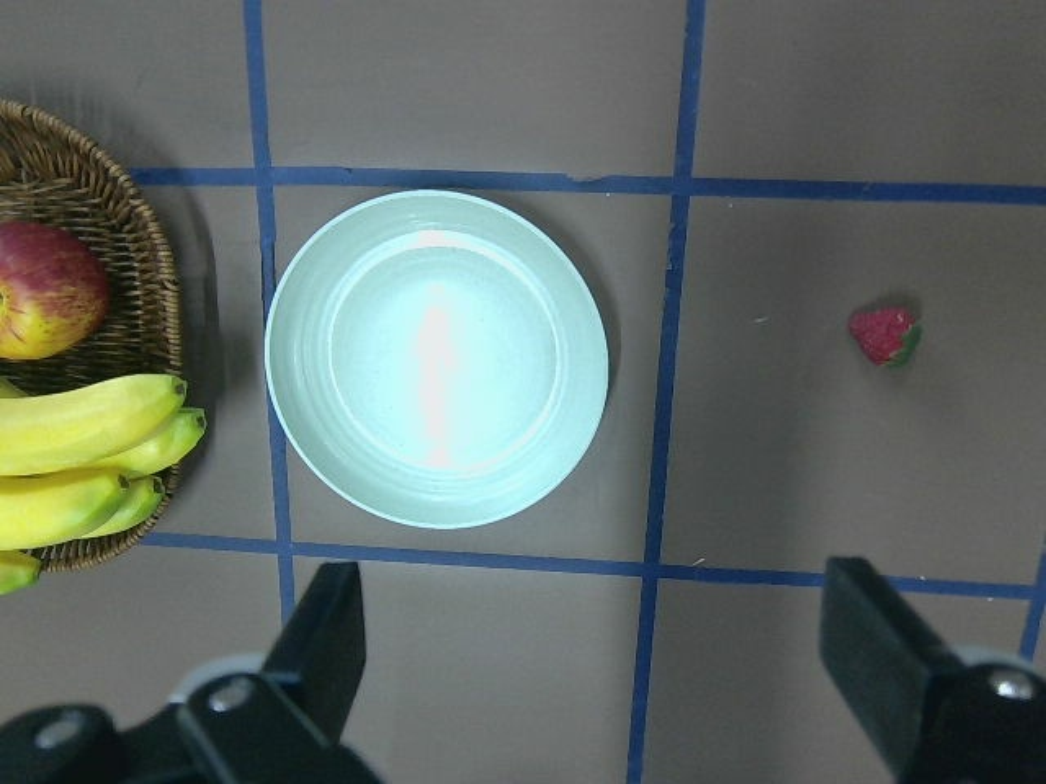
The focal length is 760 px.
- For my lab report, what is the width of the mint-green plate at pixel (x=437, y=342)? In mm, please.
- 197 mm
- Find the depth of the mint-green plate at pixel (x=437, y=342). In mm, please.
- 450 mm
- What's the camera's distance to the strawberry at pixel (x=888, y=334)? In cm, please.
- 41.0 cm
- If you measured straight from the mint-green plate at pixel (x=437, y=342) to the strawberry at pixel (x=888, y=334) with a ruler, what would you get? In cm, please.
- 25.0 cm
